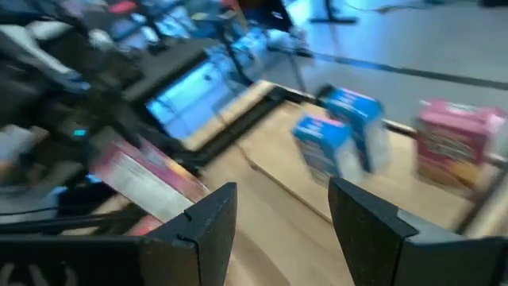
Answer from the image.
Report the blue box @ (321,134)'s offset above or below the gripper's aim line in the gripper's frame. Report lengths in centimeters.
5.1 centimeters down

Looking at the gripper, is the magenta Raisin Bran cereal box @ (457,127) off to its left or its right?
Right

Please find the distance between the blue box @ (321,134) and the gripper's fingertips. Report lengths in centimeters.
24.0 centimeters

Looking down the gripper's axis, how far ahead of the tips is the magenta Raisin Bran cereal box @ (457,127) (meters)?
0.161 meters

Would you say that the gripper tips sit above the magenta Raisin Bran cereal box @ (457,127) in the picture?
No

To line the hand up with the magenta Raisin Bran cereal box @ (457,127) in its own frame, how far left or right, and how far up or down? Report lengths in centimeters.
19.8 centimeters to the right; 2.2 centimeters down

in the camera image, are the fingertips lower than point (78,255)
No

